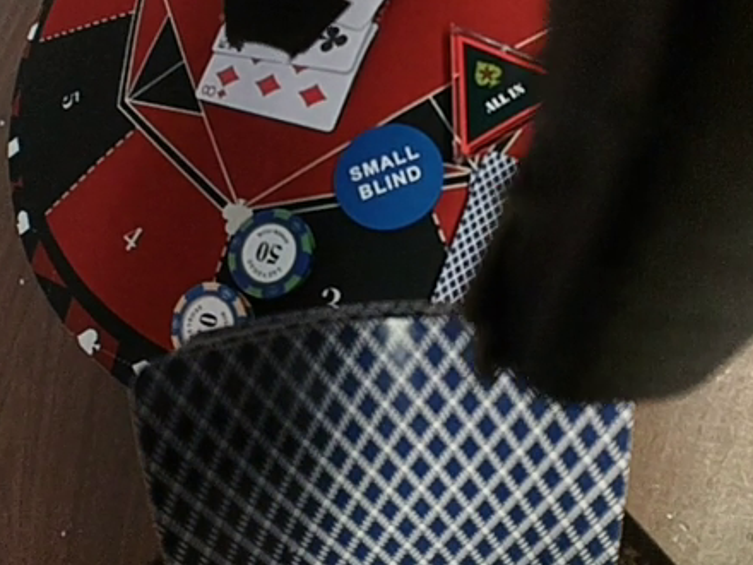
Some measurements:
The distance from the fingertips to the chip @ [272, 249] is 6.5 in.
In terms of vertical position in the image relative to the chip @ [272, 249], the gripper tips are further down.
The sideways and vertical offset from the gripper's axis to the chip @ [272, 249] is 2.4 in to the left and 1.3 in down.
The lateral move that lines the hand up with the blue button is 0.4 in to the left.
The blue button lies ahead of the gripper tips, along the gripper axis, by 6.6 in.
